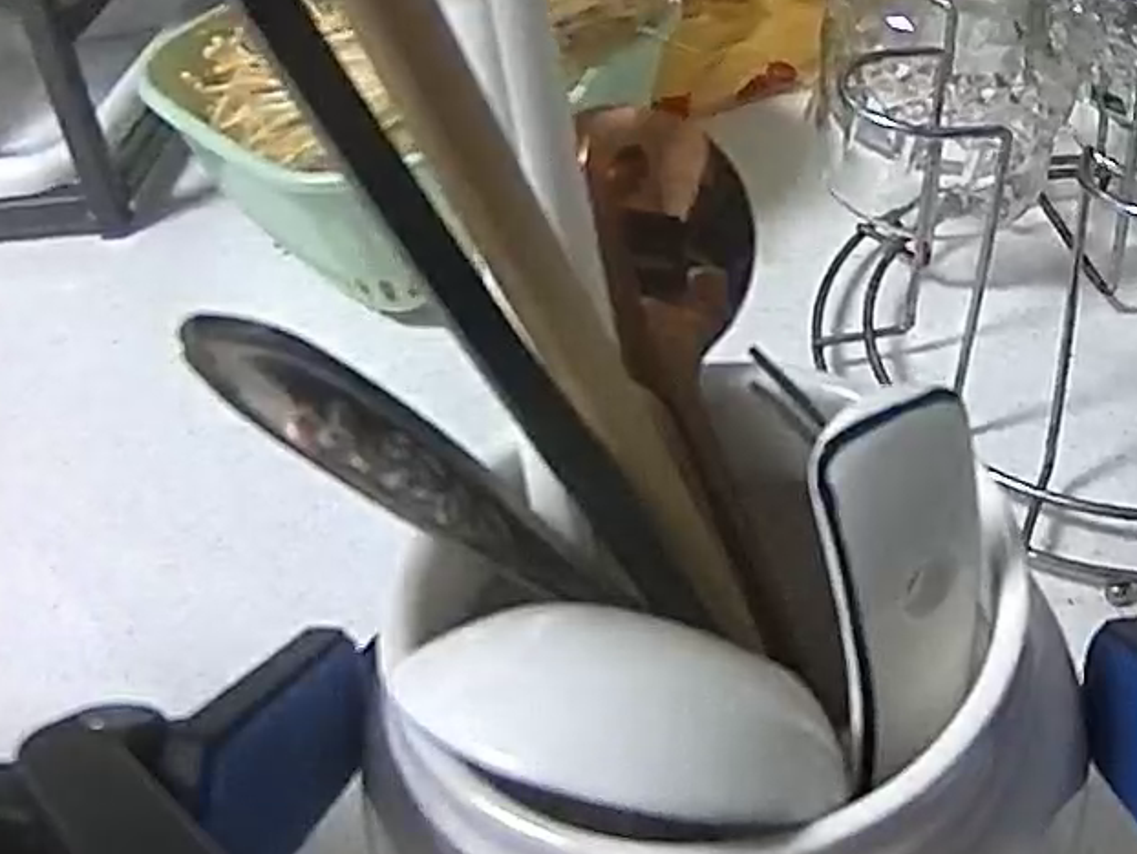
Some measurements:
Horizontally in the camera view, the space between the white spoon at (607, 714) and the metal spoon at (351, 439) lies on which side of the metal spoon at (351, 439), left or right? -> right
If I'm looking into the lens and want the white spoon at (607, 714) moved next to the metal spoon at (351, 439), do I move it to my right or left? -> right
